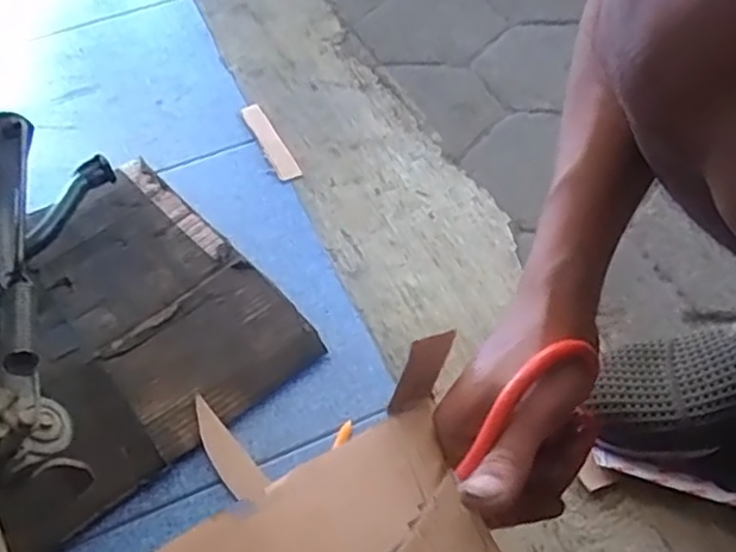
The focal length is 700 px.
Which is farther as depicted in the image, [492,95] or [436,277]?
[492,95]

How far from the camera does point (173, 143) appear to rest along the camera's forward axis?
85.5 centimetres

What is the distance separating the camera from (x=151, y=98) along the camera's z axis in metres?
0.93

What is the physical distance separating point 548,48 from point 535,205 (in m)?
0.31

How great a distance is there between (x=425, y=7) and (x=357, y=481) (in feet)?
2.85

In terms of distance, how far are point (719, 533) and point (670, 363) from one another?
0.13 metres

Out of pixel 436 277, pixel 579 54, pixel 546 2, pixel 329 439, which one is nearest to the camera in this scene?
pixel 579 54

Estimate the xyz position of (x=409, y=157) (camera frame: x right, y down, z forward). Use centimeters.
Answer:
(4.8, -13.6, 80.7)

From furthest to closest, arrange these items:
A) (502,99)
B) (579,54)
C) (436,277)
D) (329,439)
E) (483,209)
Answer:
(502,99), (483,209), (436,277), (329,439), (579,54)

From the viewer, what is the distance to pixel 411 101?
0.89m

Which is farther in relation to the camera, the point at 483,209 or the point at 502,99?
the point at 502,99

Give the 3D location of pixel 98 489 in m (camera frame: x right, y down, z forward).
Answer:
(-0.203, 0.161, 0.540)

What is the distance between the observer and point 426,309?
0.64 m

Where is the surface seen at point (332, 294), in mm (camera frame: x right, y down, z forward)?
(-33, 17, 655)

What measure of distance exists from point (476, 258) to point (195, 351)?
28.1 cm

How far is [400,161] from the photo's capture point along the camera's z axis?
80.2 cm

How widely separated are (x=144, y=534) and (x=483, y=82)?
0.67m

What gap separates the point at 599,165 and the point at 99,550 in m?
0.44

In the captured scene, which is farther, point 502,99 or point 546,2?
point 546,2

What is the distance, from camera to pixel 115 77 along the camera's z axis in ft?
3.16

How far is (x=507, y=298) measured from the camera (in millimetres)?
653

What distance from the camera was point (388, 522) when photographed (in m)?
0.34

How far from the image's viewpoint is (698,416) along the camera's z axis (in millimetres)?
510
